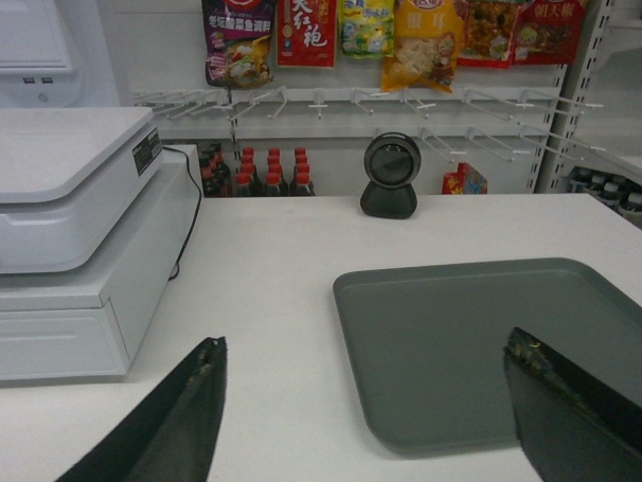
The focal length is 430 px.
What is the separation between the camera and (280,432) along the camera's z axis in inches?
14.30

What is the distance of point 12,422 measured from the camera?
0.370 m

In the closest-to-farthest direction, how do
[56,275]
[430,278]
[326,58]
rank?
[56,275] → [430,278] → [326,58]

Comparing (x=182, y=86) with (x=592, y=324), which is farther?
(x=182, y=86)

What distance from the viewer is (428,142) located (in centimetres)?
120.7

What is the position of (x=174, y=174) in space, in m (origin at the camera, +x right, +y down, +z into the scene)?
(-0.203, -0.093, 0.600)

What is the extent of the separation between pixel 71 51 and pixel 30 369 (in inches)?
16.34

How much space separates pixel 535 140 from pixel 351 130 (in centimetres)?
53.1

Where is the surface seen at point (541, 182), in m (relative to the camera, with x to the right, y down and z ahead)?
(0.672, -0.178, 1.303)

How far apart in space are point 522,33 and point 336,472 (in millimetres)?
1110

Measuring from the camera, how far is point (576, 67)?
45.08 inches

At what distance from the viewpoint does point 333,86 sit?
3.677ft

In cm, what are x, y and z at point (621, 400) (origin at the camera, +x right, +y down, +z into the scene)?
(5.4, 2.9, 7.6)

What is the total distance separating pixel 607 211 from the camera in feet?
2.460

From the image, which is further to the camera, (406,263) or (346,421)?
(406,263)

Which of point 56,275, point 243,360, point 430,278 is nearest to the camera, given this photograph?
point 56,275

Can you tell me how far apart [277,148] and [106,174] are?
2.514ft

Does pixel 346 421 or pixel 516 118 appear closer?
pixel 346 421

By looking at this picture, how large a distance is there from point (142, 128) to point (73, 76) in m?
0.165

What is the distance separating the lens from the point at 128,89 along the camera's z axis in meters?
0.673

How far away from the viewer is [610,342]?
45.4 centimetres

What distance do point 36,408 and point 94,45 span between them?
471mm

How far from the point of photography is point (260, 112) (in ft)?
3.750
